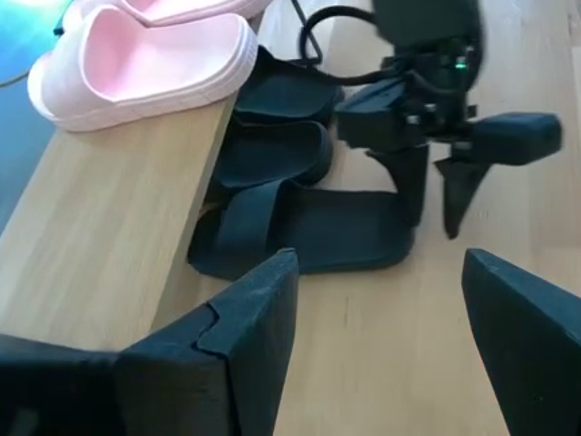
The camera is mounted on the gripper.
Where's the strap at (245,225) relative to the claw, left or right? Left
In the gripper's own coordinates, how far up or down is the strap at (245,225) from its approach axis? 5.2 inches down
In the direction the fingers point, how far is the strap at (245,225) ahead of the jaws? 13.1 inches
